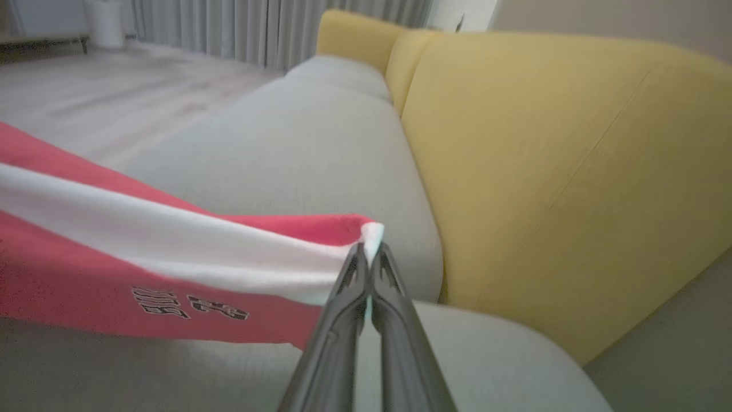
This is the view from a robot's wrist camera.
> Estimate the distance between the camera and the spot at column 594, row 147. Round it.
12 in
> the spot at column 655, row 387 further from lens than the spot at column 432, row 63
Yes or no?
No
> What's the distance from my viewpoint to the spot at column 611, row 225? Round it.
13 in
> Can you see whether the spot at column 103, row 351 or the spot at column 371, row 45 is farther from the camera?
The spot at column 371, row 45
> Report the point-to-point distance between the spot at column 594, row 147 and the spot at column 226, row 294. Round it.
15 in
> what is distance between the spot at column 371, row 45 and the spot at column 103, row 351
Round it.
99 in
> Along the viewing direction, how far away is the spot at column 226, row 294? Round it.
6 in
